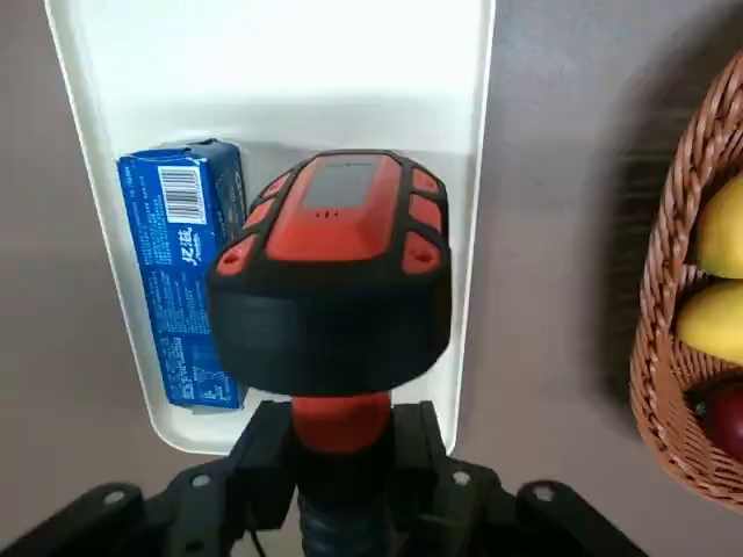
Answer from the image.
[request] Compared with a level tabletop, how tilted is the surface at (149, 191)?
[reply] 3 deg
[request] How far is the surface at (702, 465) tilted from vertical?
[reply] 34 deg
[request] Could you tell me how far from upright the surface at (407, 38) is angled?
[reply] 90 deg
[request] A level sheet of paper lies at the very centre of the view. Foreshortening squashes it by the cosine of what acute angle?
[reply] 23 deg
